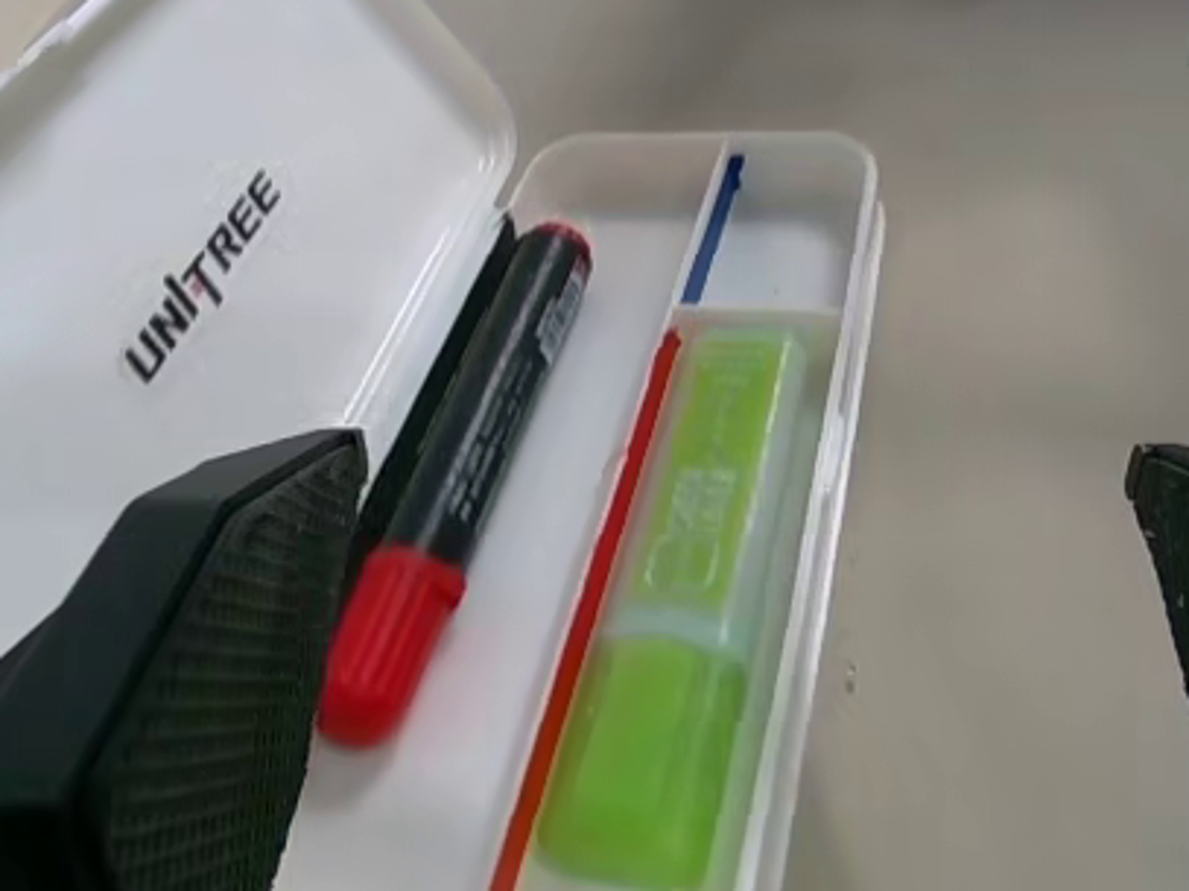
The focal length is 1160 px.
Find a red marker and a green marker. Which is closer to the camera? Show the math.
Red marker: pixel (463, 465), depth ≈ 22.6 cm
Green marker: pixel (687, 603), depth ≈ 19.7 cm
Compare the depths: 19.7 < 22.6
Answer: green marker
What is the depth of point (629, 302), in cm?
27.1
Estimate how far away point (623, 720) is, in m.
0.184
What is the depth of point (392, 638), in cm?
20.2
